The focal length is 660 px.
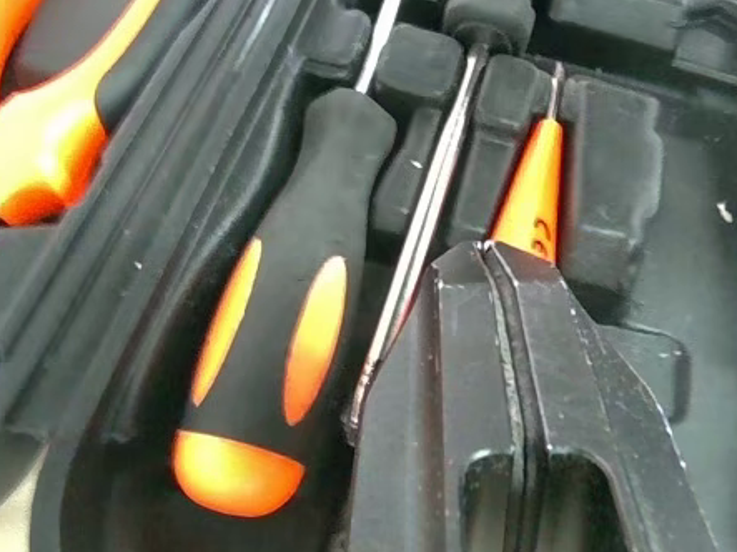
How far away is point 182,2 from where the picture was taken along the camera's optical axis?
14.1 centimetres

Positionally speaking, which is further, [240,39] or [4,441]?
[240,39]

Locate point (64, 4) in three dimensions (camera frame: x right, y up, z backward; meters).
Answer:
(-0.069, 0.062, -0.151)

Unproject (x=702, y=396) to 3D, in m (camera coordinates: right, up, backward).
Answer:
(0.068, -0.025, -0.130)

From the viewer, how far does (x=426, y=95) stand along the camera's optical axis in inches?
5.51

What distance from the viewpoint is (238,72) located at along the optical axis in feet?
0.441

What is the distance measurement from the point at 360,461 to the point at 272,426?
0.045 m

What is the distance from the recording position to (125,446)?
11.0 centimetres

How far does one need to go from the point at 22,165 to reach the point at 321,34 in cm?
6.7

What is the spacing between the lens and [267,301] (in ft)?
0.376

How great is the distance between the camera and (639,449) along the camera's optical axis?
0.197 ft

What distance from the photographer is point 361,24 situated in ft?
0.487

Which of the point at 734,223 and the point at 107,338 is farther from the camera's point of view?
the point at 734,223

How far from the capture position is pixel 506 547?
0.064m

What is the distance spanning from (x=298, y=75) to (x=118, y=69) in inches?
1.40

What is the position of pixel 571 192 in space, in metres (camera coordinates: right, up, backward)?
(0.042, 0.017, -0.132)

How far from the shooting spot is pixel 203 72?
134 mm

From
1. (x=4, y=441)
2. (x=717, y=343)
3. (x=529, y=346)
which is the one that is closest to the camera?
(x=529, y=346)

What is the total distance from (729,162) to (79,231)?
14.5 cm

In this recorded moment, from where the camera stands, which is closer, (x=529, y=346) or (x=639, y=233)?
(x=529, y=346)

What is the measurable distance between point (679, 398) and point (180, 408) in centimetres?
9.5

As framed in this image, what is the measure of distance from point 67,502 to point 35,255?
4.3cm

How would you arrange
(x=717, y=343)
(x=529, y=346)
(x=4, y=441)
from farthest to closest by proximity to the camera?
(x=717, y=343) > (x=4, y=441) > (x=529, y=346)
